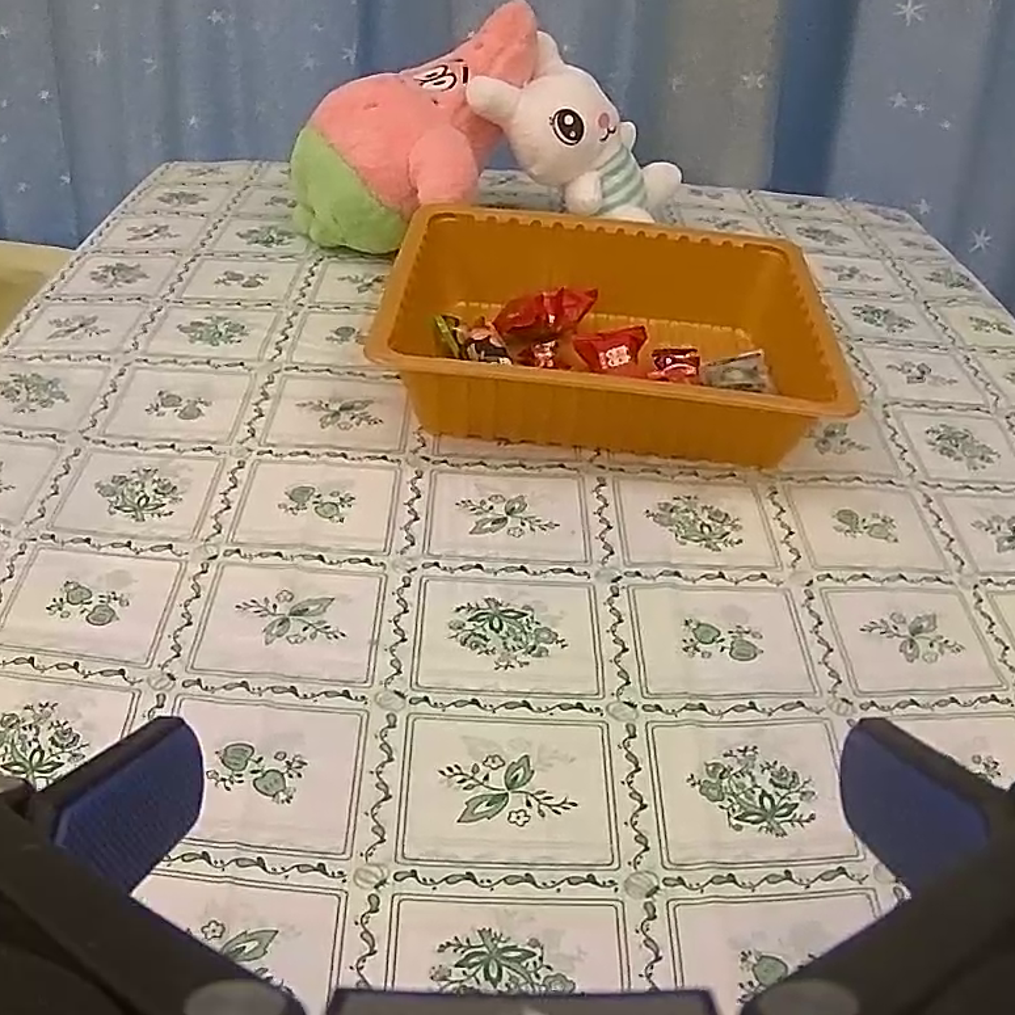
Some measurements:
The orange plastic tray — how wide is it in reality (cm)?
I'd say 27.1cm.

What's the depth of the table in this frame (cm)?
Somewhere near 45.9cm.

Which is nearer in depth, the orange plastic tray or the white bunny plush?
Going with the orange plastic tray.

